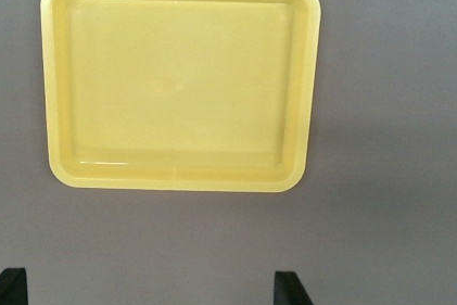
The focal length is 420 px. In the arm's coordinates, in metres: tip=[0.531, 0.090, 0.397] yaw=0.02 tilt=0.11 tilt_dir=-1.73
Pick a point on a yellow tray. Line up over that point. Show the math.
Yellow tray: pixel (178, 78)
Going straight down, the gripper lands at: (177, 107)
Gap right in the picture ≈ 0.003 m
Gap up in the picture ≈ 0.038 m
Picture right, in the arm's axes = (cos(yaw), sin(yaw)) = (cos(0.02), sin(0.02)) = (1.000, 0.020)
Picture up, in the arm's axes = (-sin(yaw), cos(yaw)) = (-0.020, 1.000)
Move = gap right × picture right + gap up × picture up = 0.003 × (1.000, 0.020) + 0.038 × (-0.020, 1.000) = (0.002, 0.038) m
Goal = tip + move = (0.531, 0.090) + (0.002, 0.038) = (0.533, 0.128) m
Distance to move = √(0.002² + 0.038²) = 0.038 m
Lined up already (within 0.02 m)? 0.038 ≥ 0.02, so no
